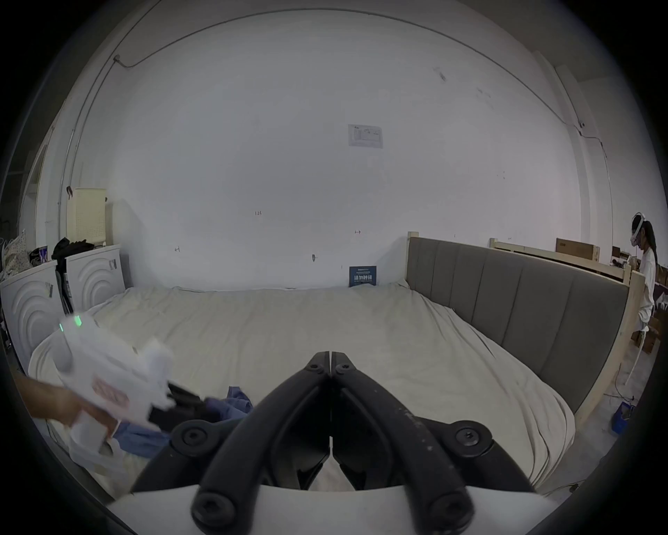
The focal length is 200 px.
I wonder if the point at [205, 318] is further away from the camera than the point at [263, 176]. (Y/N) N
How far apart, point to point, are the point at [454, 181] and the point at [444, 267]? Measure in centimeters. approximately 86.8 cm
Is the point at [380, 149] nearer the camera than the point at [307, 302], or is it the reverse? the point at [307, 302]
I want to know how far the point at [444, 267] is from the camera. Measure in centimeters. approximately 76.7 cm
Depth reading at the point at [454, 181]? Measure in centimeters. approximately 119.4 cm
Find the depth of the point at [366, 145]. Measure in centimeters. approximately 110.1 cm
